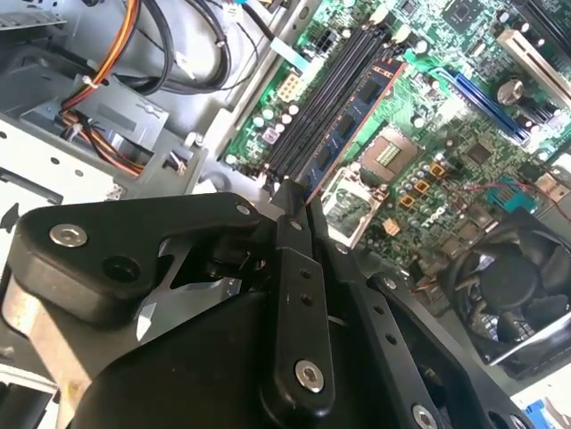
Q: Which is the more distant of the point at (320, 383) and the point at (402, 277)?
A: the point at (402, 277)
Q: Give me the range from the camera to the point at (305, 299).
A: 82 mm
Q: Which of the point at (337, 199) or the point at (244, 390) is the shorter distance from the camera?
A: the point at (244, 390)
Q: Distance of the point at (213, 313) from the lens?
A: 76 mm
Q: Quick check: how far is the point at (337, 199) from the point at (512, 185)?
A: 156 mm
